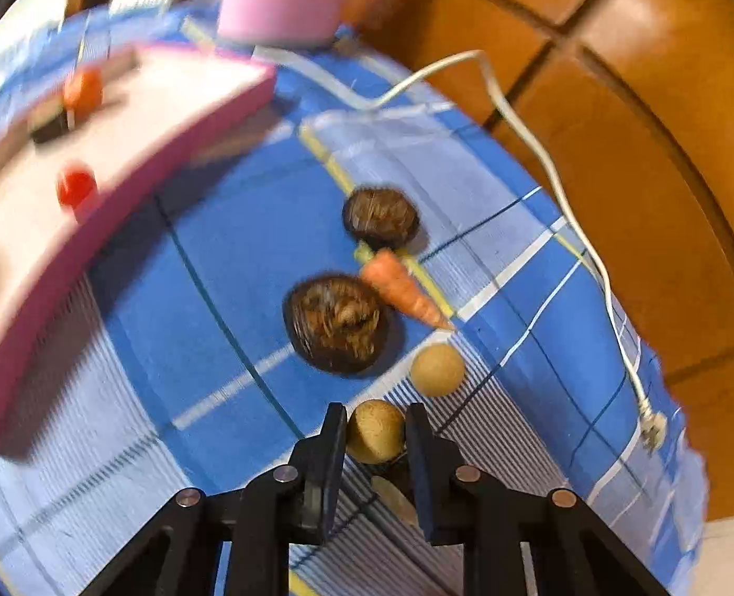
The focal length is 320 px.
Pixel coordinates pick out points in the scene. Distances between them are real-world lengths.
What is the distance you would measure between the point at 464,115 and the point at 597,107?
0.495 ft

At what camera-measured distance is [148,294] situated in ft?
0.413

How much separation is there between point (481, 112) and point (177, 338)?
0.380 meters

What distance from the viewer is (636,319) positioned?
28.2cm

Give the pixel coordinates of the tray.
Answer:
(120, 170)

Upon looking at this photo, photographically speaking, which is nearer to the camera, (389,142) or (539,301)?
(539,301)

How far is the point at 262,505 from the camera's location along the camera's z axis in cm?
5.9

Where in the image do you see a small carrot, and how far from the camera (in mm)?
(403, 288), 161 mm

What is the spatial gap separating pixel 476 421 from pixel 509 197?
0.668 feet

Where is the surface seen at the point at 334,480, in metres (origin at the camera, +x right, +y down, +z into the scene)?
(-0.009, 0.051, 0.080)

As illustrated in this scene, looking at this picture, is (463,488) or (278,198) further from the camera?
(278,198)

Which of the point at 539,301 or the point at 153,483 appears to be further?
the point at 539,301

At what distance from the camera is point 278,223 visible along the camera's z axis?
169mm

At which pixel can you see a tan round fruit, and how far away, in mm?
(375,430), 115 mm

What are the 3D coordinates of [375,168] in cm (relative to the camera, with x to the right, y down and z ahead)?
(0.6, -9.1, 21.4)

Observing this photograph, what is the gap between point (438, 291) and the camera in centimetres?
18.6

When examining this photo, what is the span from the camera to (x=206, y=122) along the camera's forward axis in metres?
0.155

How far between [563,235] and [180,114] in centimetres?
33.2

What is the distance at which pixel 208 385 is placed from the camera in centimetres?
12.1

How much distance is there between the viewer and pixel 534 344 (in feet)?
0.643
